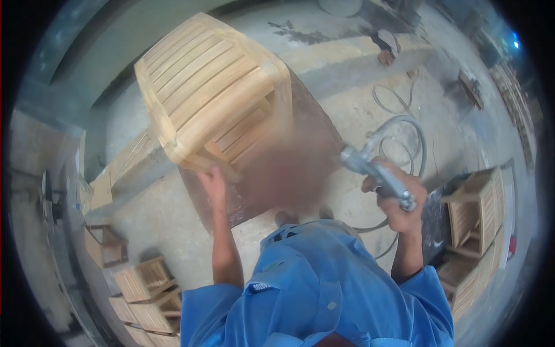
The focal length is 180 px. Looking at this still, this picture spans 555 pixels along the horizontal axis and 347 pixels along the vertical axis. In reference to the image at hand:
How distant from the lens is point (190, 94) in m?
0.306

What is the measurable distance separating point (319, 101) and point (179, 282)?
2.133m

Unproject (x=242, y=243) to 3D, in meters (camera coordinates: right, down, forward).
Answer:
(-0.302, 0.555, 1.348)

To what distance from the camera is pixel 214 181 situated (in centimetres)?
44.1

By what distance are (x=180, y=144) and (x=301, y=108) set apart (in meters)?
0.606

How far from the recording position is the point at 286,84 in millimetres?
356

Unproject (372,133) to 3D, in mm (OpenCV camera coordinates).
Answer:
(128, -56, 217)

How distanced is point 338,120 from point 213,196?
1308 mm

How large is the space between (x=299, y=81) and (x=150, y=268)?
2.046 metres

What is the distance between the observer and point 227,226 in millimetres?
438

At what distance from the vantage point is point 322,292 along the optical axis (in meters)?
0.199

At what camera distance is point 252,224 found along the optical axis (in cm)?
134.2

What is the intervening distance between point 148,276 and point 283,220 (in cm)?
160.8

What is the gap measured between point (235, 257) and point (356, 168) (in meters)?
0.361

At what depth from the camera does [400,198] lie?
17.0 cm

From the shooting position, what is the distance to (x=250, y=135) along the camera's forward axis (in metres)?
0.655

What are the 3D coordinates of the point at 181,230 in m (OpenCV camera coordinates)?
(-0.919, 0.526, 1.419)

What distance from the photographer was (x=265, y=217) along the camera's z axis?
4.406 feet
